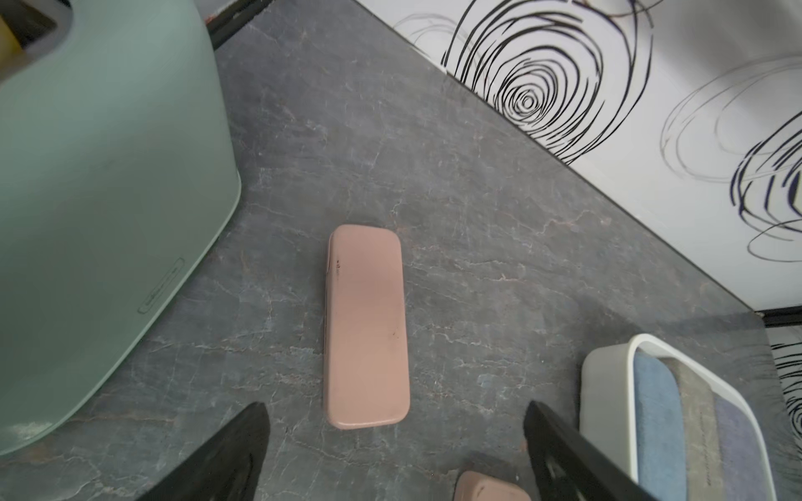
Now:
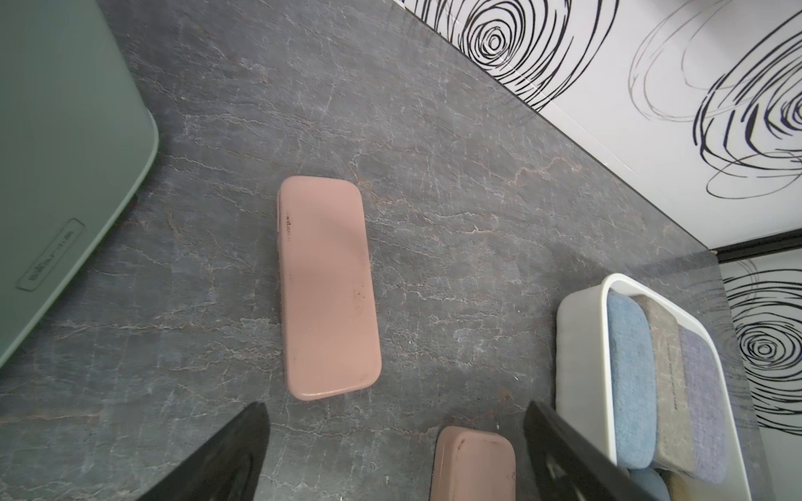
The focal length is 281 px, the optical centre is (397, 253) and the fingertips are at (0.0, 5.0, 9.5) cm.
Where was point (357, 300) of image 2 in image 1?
[391, 339]
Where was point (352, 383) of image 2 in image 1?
[383, 417]
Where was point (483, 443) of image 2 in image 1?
[502, 492]
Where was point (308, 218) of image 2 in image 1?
[355, 262]
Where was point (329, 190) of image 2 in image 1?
[375, 238]
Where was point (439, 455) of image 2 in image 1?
[458, 499]
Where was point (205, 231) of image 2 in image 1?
[267, 267]
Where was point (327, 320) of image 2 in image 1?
[364, 356]
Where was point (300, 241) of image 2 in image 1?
[346, 281]
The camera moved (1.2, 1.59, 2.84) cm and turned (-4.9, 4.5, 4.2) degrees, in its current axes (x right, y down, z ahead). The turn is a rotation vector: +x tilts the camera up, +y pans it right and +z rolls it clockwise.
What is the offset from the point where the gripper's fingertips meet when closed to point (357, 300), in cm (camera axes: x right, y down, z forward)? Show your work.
Match in image 1: (391, 339)
Lens distortion: small
With the camera's turn undone = (391, 339) rotated by (4.9, -4.5, -4.2) degrees = (375, 315)
Shift in x = 375 - 357 = 18 px
Pixels from centre = 375 - 397 = -22 px
Depth = (focal length × move right - pixels from centre × move ahead) / shift = (281 × 1.2 - (-22) × 2.84) / 18 = (337.2 - (-62.48)) / 18 = 399.68 / 18 = 22.2 cm
Right of the camera ≈ -3.2 cm
Down from the camera ≈ 3.5 cm
Offset = (right, down, depth) - fingertips = (-3.2, 3.5, 22.2) - (0.0, 5.0, 9.5) = (-3.2, -1.5, 12.7) cm
Between the fingers? no
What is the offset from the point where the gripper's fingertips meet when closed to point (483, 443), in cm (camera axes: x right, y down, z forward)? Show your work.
Match in image 1: (502, 492)
Lens distortion: small
With the camera's turn undone = (502, 492) rotated by (4.9, -4.5, -4.2) degrees = (487, 441)
Shift in x = 487 - 483 = 4 px, too small to triangulate
Estimated depth ≈ 23.9 cm
Right of the camera ≈ 7.3 cm
Down from the camera ≈ 15.1 cm
Offset = (right, down, depth) - fingertips = (7.3, 15.1, 23.9) - (0.0, 5.0, 9.5) = (7.3, 10.1, 14.4) cm
Between the fingers? no
